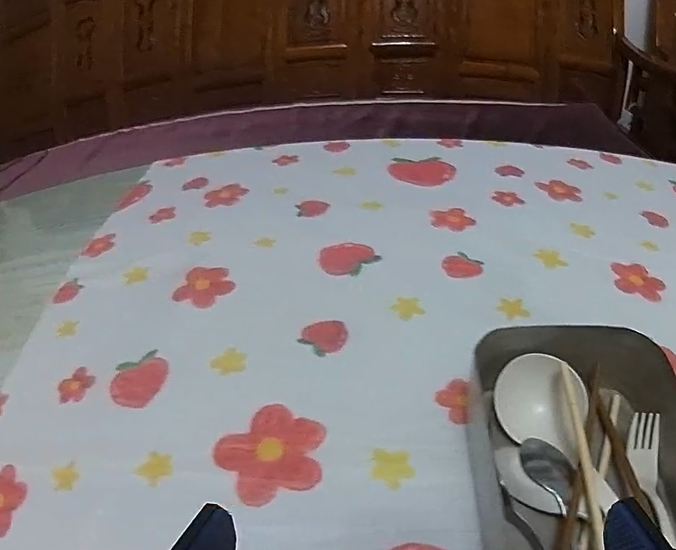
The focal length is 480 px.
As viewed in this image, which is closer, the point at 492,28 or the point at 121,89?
the point at 492,28

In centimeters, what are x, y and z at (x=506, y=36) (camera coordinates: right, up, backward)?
(40.3, 65.3, -110.2)

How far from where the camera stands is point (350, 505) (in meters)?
0.237

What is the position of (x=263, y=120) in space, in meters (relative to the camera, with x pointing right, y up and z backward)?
(-0.186, 0.373, -1.103)

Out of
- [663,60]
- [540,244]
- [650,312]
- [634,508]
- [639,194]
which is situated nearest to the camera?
[634,508]

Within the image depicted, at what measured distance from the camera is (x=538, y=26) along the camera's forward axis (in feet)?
3.537

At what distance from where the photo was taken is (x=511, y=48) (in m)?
1.113

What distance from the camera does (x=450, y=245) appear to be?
1.398 feet

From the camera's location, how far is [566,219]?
1.506ft

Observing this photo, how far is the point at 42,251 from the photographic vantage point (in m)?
0.520

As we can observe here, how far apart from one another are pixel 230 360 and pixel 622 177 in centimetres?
53.4

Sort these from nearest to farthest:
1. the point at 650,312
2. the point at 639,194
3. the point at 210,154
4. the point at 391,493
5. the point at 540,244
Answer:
the point at 391,493 → the point at 650,312 → the point at 540,244 → the point at 639,194 → the point at 210,154

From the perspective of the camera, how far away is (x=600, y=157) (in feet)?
1.964

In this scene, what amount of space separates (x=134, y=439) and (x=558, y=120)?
1.106 m

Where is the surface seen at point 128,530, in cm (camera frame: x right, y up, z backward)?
(-13.0, -14.0, -23.3)

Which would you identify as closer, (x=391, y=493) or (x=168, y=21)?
(x=391, y=493)

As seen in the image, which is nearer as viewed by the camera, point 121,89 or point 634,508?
point 634,508

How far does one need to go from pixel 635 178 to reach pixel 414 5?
0.828 meters

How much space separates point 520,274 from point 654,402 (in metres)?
0.171

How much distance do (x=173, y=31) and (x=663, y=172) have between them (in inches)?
48.67

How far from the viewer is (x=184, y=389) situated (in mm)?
317

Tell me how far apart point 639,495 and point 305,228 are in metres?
0.366

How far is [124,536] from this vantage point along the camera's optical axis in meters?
0.231
